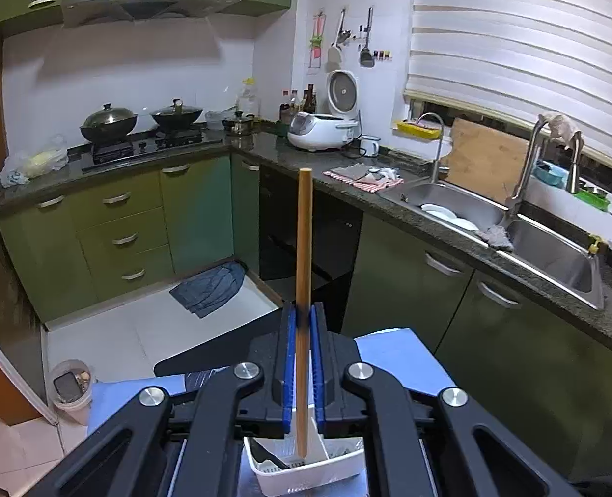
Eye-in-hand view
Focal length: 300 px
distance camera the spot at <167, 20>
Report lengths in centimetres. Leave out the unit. 132.8
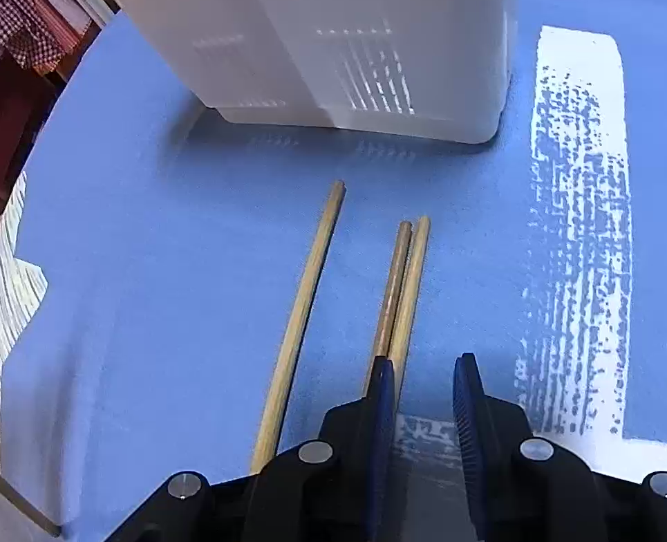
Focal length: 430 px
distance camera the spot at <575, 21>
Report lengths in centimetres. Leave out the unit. 15.7
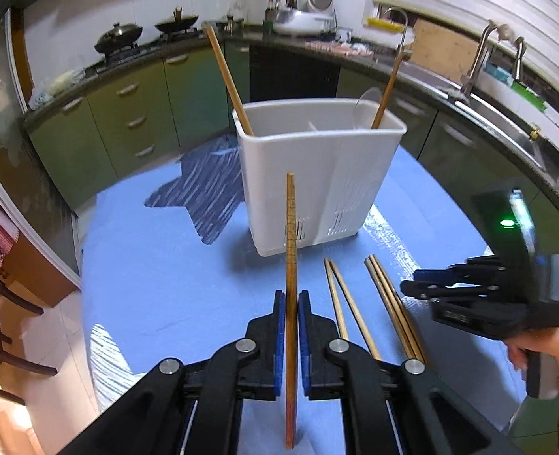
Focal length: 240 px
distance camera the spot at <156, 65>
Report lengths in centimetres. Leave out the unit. 101.9
